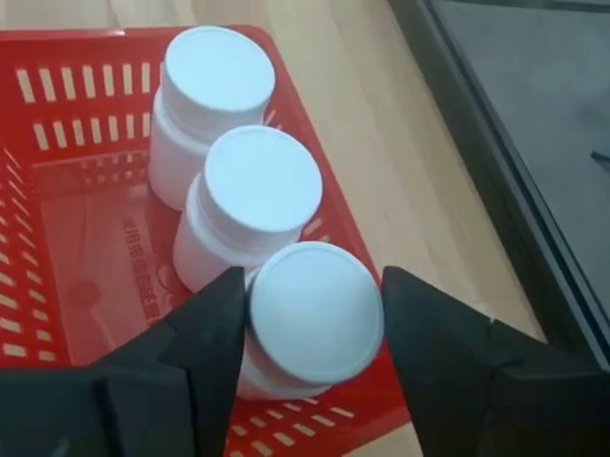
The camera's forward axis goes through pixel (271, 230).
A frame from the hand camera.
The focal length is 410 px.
How far is the bottle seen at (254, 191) from the closed-fingertip point along each camera axis (x right, y down, z forward)? Report x, y, z in mm, measured from the fingertips.
Answer: (-15, -29, 8)
